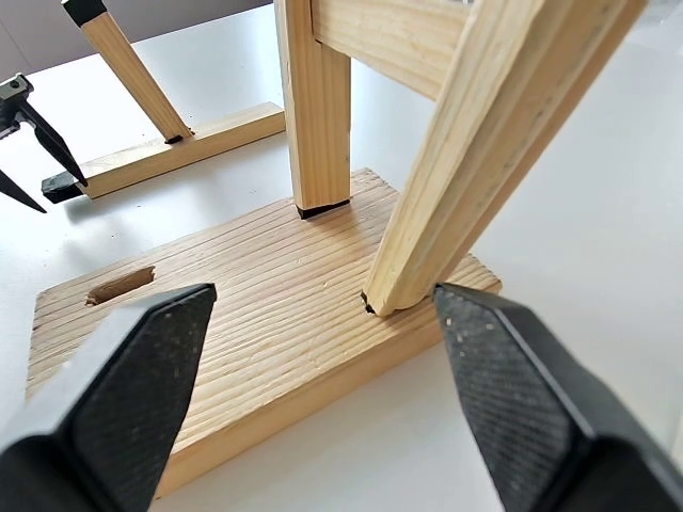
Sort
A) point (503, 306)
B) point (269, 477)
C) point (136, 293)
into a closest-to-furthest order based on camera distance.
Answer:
point (503, 306) → point (269, 477) → point (136, 293)

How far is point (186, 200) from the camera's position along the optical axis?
10.95 inches

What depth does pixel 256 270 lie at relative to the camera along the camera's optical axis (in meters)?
0.181

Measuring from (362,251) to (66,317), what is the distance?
16.5 centimetres

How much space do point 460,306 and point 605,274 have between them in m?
0.155

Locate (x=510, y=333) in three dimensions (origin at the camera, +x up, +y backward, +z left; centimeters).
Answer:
(-1.2, -6.4, -3.4)

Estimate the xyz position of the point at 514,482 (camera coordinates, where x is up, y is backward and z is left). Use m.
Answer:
(-0.040, -0.062, -0.034)

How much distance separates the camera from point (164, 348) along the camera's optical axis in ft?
0.242

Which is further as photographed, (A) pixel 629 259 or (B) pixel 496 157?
(A) pixel 629 259

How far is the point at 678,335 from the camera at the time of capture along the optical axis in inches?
6.10

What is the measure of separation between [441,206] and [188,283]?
144mm

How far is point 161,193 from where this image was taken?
0.947 ft

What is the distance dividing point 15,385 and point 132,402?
7.36 inches

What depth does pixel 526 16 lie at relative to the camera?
0.201 ft

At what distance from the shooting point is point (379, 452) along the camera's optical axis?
139mm

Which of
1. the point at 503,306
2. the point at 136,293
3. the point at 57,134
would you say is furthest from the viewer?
the point at 57,134

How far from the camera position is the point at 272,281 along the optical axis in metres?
0.175

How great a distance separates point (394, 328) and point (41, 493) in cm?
12.5

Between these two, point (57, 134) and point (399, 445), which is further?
point (57, 134)

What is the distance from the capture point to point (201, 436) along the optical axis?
0.128 metres

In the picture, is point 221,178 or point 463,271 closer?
point 463,271

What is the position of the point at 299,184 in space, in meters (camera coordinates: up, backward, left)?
(0.054, -0.195, 0.023)

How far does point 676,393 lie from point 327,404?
0.153 metres
